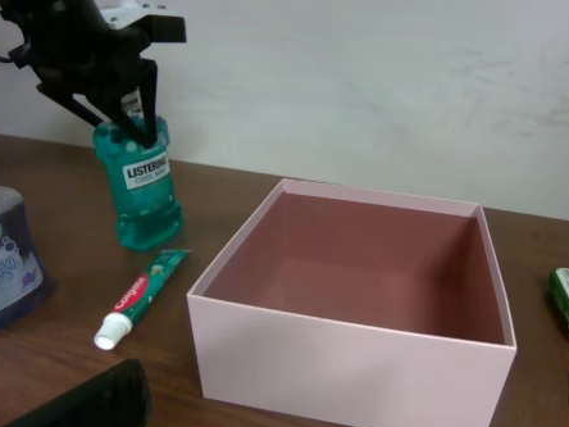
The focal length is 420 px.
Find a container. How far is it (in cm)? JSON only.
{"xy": [354, 290], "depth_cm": 41.0}
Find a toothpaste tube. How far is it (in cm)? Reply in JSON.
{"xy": [128, 312], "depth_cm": 33.8}
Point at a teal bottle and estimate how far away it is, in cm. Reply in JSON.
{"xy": [149, 207], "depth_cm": 43.9}
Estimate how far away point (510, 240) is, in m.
0.528
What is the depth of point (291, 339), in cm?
25.8
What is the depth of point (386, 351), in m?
0.247
